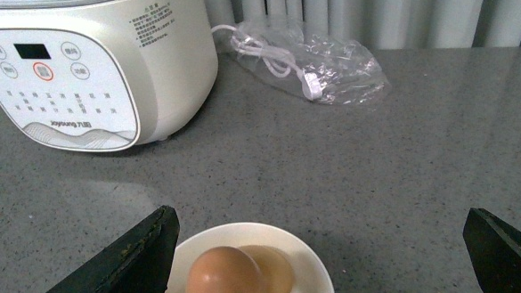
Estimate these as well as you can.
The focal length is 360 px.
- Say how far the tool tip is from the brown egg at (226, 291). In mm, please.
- 105 mm
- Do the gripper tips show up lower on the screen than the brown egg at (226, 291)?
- no
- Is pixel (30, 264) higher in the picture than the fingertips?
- no
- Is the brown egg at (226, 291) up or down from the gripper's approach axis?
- down
